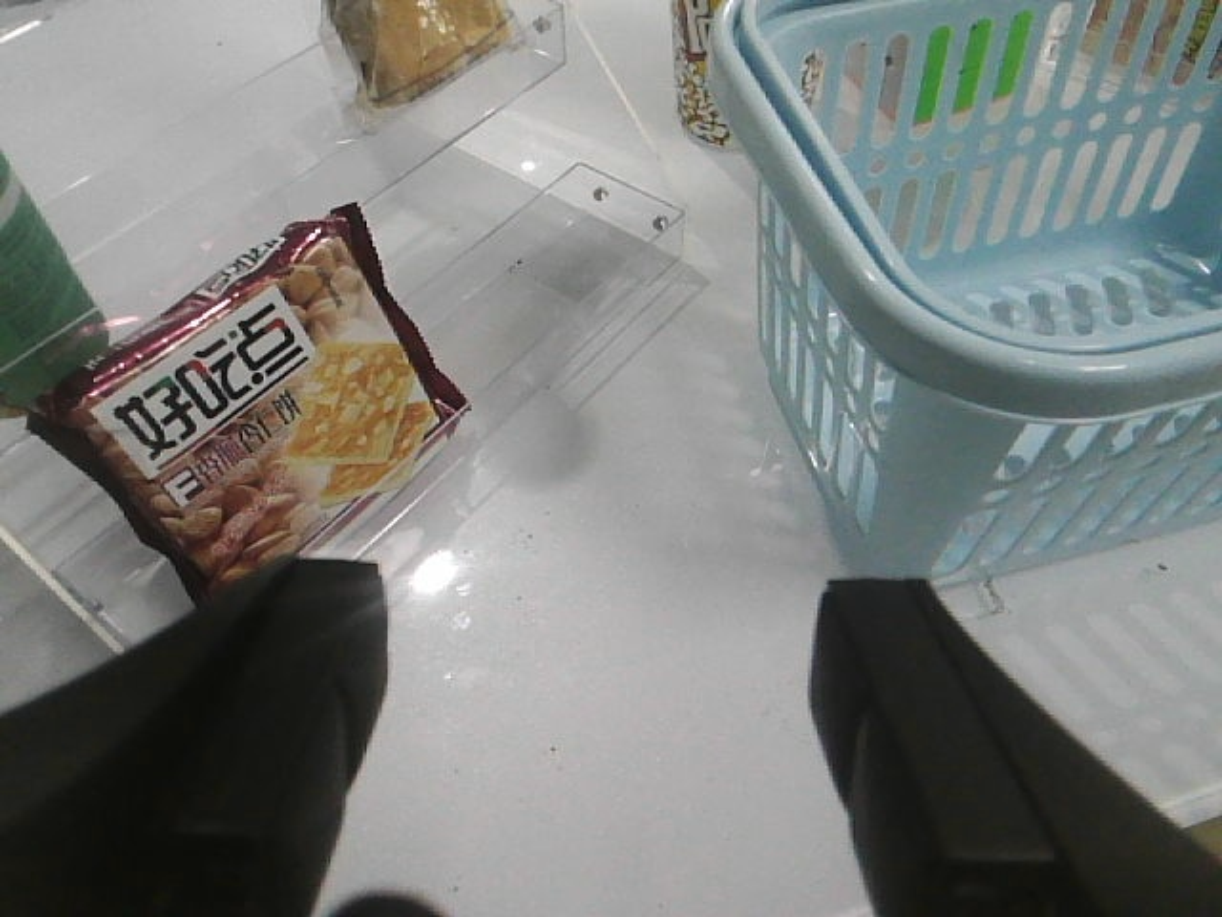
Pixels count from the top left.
Input: If I push the green bottle near 52,333 from its right side, will it move toward the centre or away from the centre of the photo?
Output: away from the centre
Input: With x increasing to the right across the image, is the x-coordinate of the maroon cracker packet near 281,400 less than that of the green bottle near 52,333?
Output: no
Input: Is the left half of the image free of the maroon cracker packet near 281,400?
Output: no
